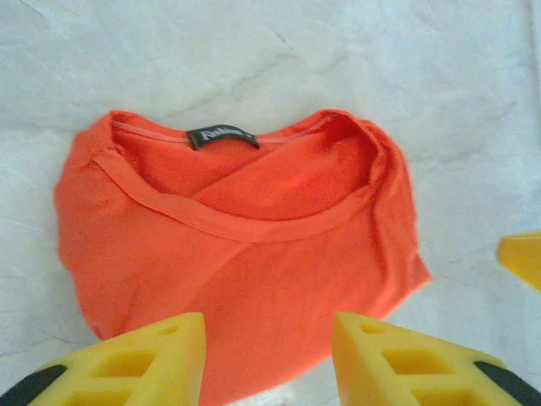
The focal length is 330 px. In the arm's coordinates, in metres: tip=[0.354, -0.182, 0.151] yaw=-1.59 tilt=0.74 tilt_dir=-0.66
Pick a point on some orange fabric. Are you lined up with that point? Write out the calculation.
Orange fabric: at (279, 236)
Spot straight below the gripper: (177, 286)
Error right in the picture: about 0.061 m
Error up in the picture: about 0.027 m
Picture right, in the arm's axes = (cos(yaw), sin(yaw)) = (cos(-1.59), sin(-1.59)) = (-0.019, -1.000)
Picture up, in the arm's axes = (-sin(yaw), cos(yaw)) = (1.000, -0.019)
Move = error right * picture right + error up * picture up = 0.061 * (-0.019, -1.000) + 0.027 * (1.000, -0.019) = (0.026, -0.062) m
Target = tip + move = (0.354, -0.182) + (0.026, -0.062) = (0.380, -0.244) m
Distance to move = sqrt(0.026^2 + (-0.062)^2) = 0.067 m
Lined up (within 0.02 m)? 0.067 >= 0.02, so no
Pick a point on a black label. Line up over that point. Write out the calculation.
Black label: at (201, 135)
Spot straight below the gripper: (177, 286)
Error right in the picture: about 0.014 m
Error up in the picture: about 0.090 m
Picture right, in the arm's axes = (cos(yaw), sin(yaw)) = (cos(-1.59), sin(-1.59)) = (-0.019, -1.000)
Picture up, in the arm's axes = (-sin(yaw), cos(yaw)) = (1.000, -0.019)
Move = error right * picture right + error up * picture up = 0.014 * (-0.019, -1.000) + 0.090 * (1.000, -0.019) = (0.090, -0.016) m
Target = tip + move = (0.354, -0.182) + (0.090, -0.016) = (0.444, -0.198) m
Distance to move = sqrt(0.090^2 + (-0.016)^2) = 0.091 m
Lined up before the move (within 0.02 m)? 0.091 >= 0.02, so no
